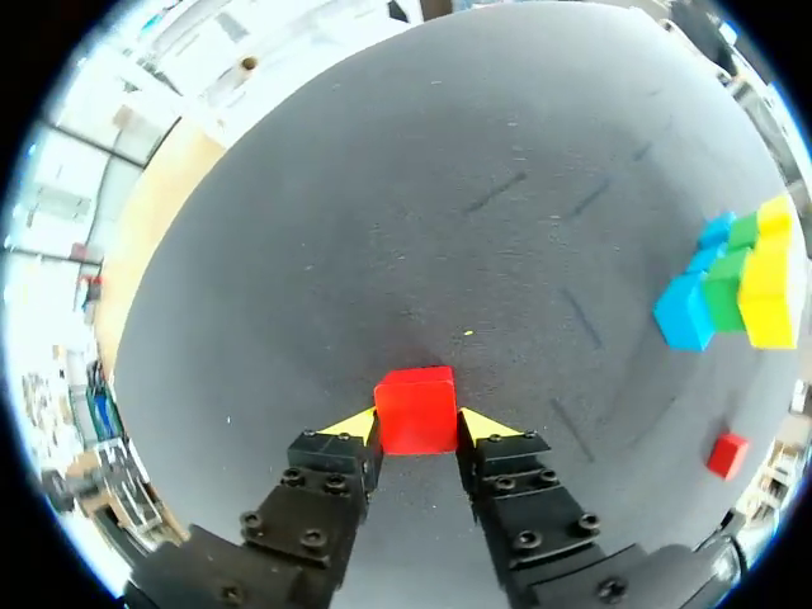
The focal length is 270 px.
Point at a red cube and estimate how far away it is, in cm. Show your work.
Location: (416, 407)
Edge pixels: (377, 415), (457, 408)
Span in pixels = sqrt((457 - 377)^2 + (415 - 408)^2) = 80 px
Real span: about 3.0 cm
Depth = focal length * real span / span in pixels = 270 * 3.0 / 80 = 10.1 cm
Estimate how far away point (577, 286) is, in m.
0.113
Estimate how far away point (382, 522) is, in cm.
12.0
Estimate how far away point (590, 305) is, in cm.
11.2
